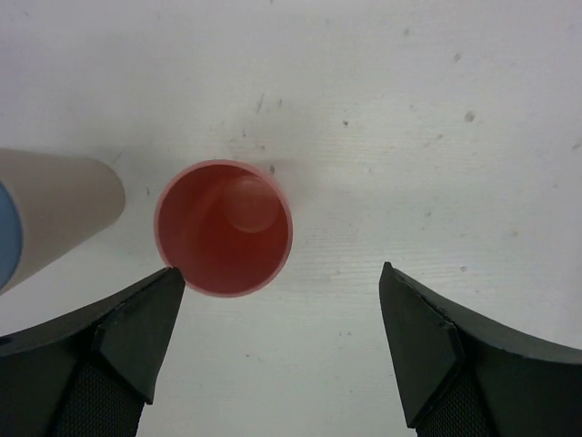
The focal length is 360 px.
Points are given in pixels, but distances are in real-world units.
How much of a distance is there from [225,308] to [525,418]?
28.1 cm

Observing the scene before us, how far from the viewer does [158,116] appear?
0.286 metres

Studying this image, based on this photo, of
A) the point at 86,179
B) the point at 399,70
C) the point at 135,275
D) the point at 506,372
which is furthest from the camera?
the point at 135,275

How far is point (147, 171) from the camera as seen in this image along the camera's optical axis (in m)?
0.296

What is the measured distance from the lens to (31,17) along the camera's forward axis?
10.80 inches

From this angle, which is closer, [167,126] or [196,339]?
[167,126]

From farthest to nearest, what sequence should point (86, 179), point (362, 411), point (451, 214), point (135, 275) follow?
point (362, 411) → point (135, 275) → point (451, 214) → point (86, 179)

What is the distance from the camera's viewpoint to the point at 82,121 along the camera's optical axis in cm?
28.9

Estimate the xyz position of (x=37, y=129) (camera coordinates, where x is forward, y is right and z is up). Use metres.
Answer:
(0.292, -0.216, 0.076)

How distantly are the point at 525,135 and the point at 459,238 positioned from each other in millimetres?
95

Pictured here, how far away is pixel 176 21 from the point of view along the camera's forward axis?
0.271 metres

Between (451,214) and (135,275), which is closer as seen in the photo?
(451,214)

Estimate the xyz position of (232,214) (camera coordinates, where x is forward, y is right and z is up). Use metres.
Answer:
(0.301, -0.054, 0.006)

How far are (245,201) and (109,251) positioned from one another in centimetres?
13.2

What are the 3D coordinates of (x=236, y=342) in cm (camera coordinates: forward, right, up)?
(32.8, -5.5, -11.2)

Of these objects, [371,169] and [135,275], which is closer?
[371,169]

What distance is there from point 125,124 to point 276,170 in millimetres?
129

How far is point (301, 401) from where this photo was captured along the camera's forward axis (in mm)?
339

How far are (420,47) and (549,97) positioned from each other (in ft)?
0.355

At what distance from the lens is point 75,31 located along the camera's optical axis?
275mm

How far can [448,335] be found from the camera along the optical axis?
0.087m

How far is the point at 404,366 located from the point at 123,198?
0.871 feet

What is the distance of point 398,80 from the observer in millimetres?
273
